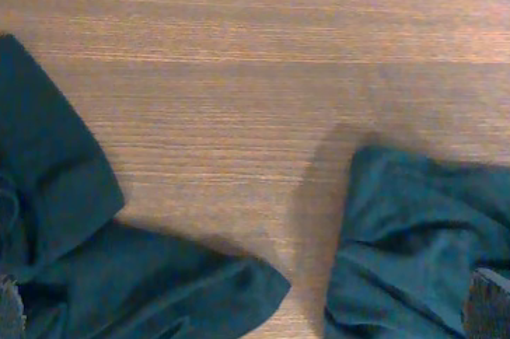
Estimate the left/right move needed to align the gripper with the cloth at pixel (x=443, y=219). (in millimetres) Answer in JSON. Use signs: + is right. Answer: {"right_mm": 151}
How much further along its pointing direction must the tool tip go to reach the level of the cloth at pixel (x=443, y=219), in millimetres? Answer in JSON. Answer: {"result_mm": 213}
